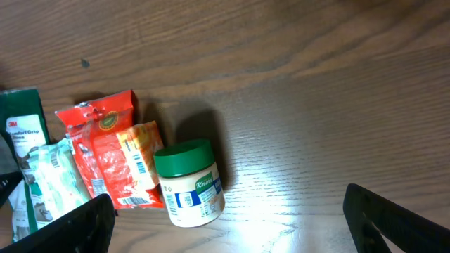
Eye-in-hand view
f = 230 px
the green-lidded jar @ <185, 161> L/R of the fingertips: left
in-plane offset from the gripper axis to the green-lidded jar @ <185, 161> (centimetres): 3.9 to the left / 5.8 down
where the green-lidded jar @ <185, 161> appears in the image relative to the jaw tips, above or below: above
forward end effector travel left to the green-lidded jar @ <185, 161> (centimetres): 12.4
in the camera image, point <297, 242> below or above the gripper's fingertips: below
